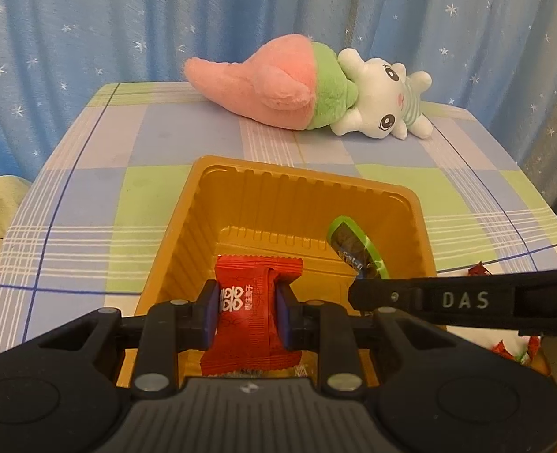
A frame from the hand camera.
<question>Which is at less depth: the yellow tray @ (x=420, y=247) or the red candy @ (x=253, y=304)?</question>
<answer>red candy</answer>
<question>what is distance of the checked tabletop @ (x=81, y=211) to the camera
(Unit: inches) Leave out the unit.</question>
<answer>12.4</answer>
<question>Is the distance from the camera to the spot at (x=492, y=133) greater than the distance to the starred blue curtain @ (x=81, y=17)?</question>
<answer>yes</answer>
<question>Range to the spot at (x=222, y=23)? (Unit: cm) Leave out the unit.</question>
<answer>54.7</answer>
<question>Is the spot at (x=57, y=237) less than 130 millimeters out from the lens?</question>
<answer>no</answer>
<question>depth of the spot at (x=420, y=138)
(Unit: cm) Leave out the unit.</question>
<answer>51.0</answer>
